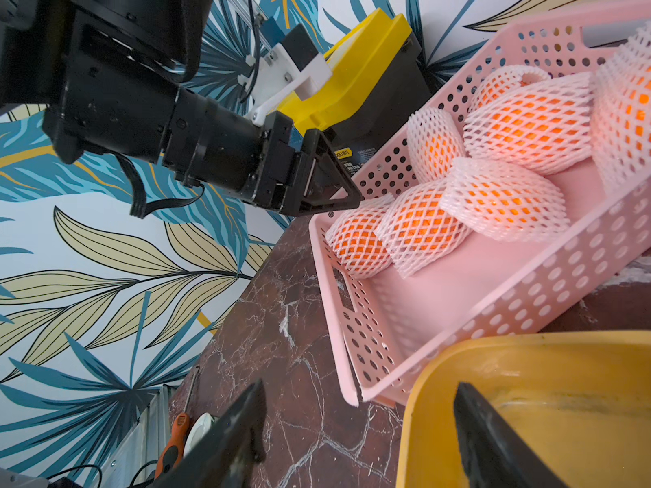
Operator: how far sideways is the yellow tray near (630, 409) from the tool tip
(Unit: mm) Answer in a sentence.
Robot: The lateral offset of the yellow tray near (630, 409) from the gripper fingertips is 153 mm right.
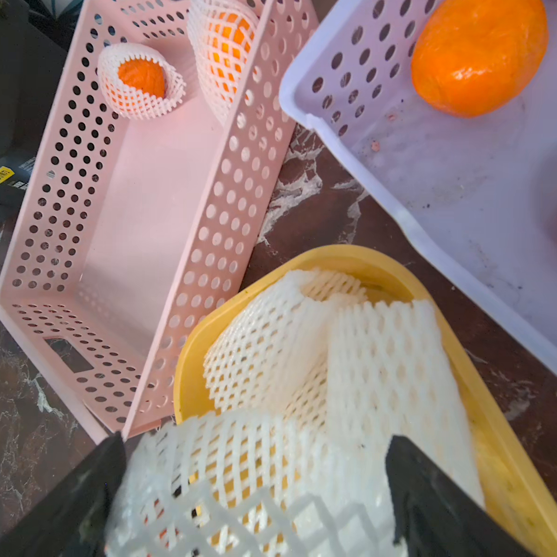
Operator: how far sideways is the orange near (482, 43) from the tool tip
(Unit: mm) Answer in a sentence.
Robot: The lateral offset of the orange near (482, 43) from the gripper fingertips is 115 mm right.
